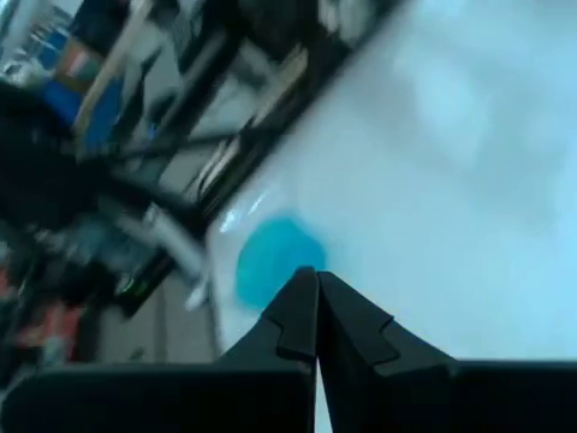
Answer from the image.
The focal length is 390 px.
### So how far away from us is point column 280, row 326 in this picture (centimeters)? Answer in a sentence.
The range from the camera to point column 280, row 326 is 6.9 cm.

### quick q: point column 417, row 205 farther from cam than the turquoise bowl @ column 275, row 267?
no

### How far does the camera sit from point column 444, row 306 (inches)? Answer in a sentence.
The distance between the lens and point column 444, row 306 is 12.8 in.

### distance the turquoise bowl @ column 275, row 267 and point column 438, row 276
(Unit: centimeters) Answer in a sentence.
The straight-line distance between the turquoise bowl @ column 275, row 267 and point column 438, row 276 is 22.3 cm.

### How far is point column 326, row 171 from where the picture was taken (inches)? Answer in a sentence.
The estimated depth of point column 326, row 171 from the camera is 20.7 in.

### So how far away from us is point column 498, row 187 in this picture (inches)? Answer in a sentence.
The distance between the lens and point column 498, row 187 is 13.3 in.

